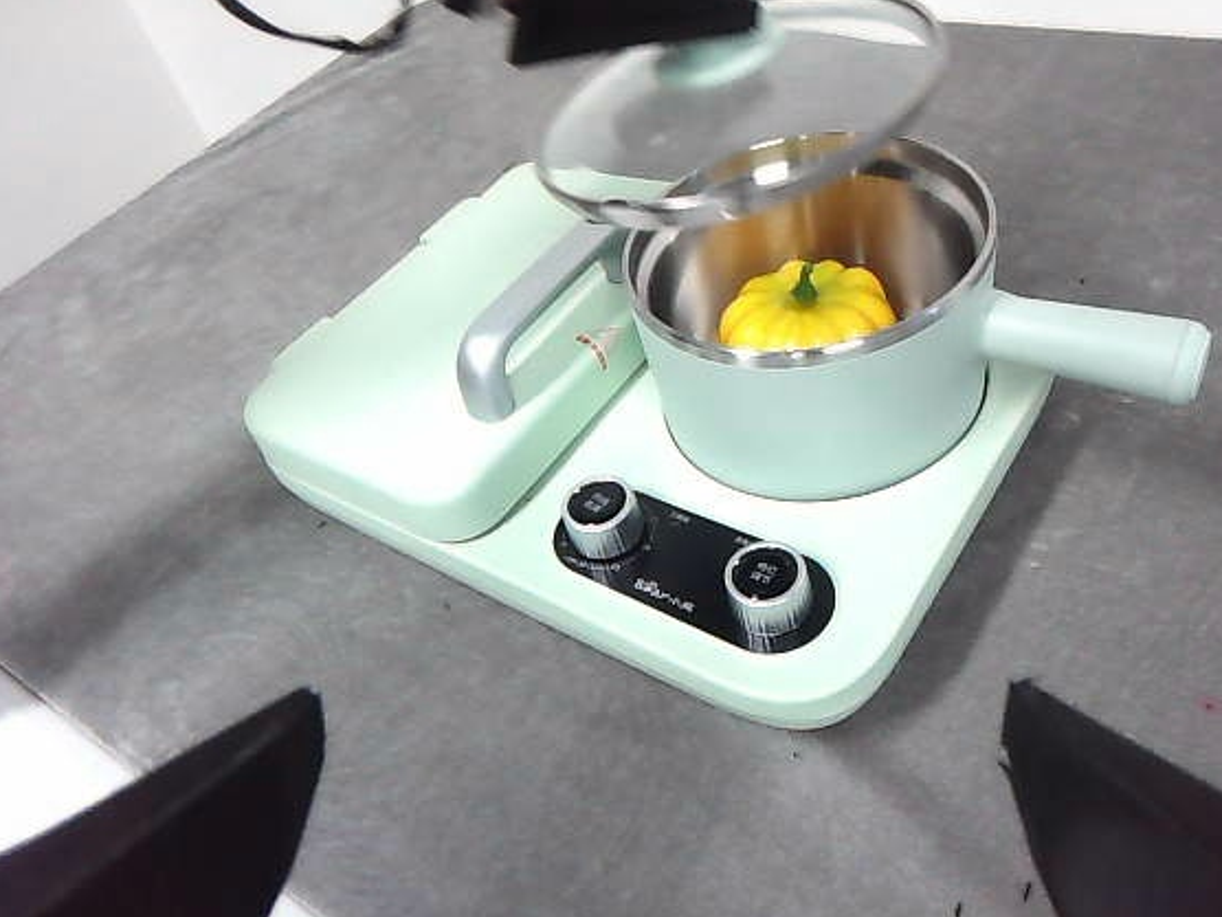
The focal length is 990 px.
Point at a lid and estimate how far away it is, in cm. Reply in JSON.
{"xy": [836, 56], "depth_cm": 39.6}
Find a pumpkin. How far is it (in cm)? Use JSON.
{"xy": [803, 306], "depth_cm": 44.6}
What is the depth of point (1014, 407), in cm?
45.0
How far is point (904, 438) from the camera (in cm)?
41.8
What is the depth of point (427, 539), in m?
0.47
